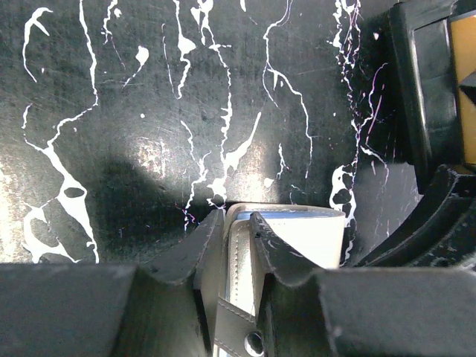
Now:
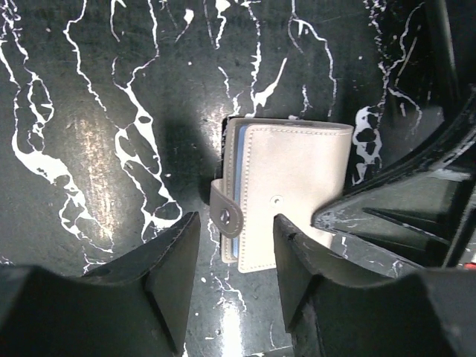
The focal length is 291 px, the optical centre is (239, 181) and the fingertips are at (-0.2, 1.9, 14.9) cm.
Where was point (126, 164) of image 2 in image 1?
[42, 259]
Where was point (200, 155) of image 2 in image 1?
[155, 235]
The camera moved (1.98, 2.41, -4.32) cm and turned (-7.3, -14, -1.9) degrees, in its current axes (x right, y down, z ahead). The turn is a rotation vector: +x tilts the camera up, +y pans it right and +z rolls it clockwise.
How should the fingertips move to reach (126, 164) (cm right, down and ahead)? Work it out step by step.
Same point in image 1: (42, 259)
Lens distortion: small
With the camera's turn undone = (42, 259) rotated by (7.3, 14, 1.9) degrees = (134, 209)
Shift in y = 209 - 164 = 45 px
Pixels from centre = 209 - 181 = 28 px
Depth = (focal length × move down - pixels from centre × move ahead) / shift = (291 × 2.41 - 28 × (-4.32)) / 45 = (701.31 - (-120.96)) / 45 = 822.27 / 45 = 18.3 cm
Right of the camera = (x - centre x) × depth / focal length = (126 - 239) × 18.3 / 291 = -7.1 cm
Down from the camera = (y - centre y) × depth / focal length = (164 - 181) × 18.3 / 291 = -1.1 cm
Offset = (right, down, depth) - fingertips = (-7.1, -1.1, 18.3) - (-0.2, 1.9, 14.9) = (-6.9, -3.0, 3.4) cm
Between the fingers? no
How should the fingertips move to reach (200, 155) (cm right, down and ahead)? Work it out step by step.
Same point in image 1: (155, 235)
Lens distortion: small
With the camera's turn undone = (155, 235) rotated by (7.3, 14, 1.9) degrees = (228, 194)
Shift in y = 194 - 155 = 39 px
Pixels from centre = 194 - 181 = 13 px
Depth = (focal length × move down - pixels from centre × move ahead) / shift = (291 × 2.41 - 13 × (-4.32)) / 39 = (701.31 - (-56.16)) / 39 = 757.47 / 39 = 19.4 cm
Right of the camera = (x - centre x) × depth / focal length = (200 - 239) × 19.4 / 291 = -2.6 cm
Down from the camera = (y - centre y) × depth / focal length = (155 - 181) × 19.4 / 291 = -1.7 cm
Offset = (right, down, depth) - fingertips = (-2.6, -1.7, 19.4) - (-0.2, 1.9, 14.9) = (-2.4, -3.6, 4.5) cm
Between the fingers? no
